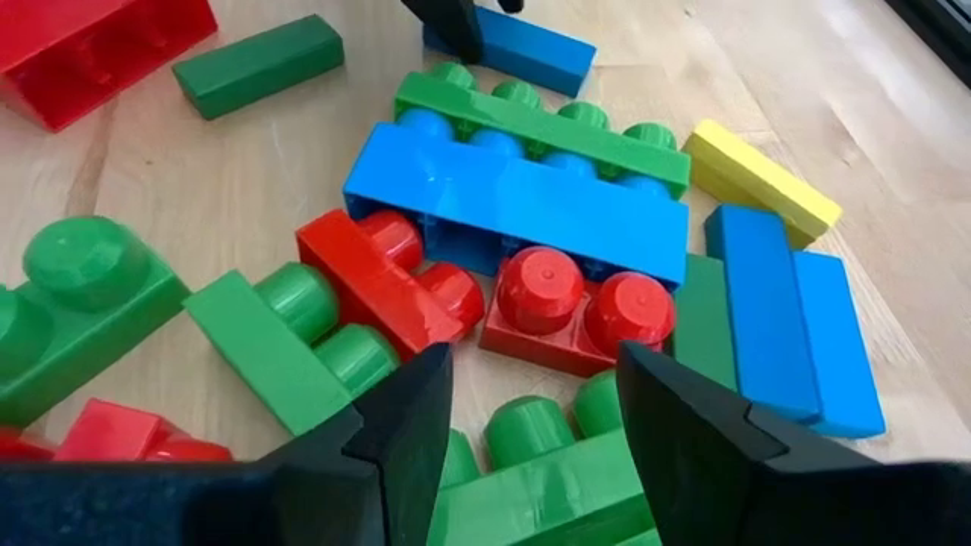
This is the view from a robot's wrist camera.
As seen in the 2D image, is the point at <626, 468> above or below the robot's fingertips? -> The point at <626, 468> appears below the robot's fingertips in the 2D image.
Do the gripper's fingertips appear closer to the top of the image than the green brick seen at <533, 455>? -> Yes.
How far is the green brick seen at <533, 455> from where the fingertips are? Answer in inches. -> It's 2.0 in.
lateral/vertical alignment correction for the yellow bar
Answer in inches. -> 4.3 in right and 0.7 in up should do it.
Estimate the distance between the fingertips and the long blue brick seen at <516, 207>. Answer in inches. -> I estimate 3.3 in.
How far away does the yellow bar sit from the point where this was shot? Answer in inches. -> Around 8.6 in.
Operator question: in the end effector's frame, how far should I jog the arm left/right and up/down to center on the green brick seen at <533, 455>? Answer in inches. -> In the gripper's frame, pointing the fingers straight at the green brick seen at <533, 455> calls for a shift of 0.1 in right and 1.8 in down.
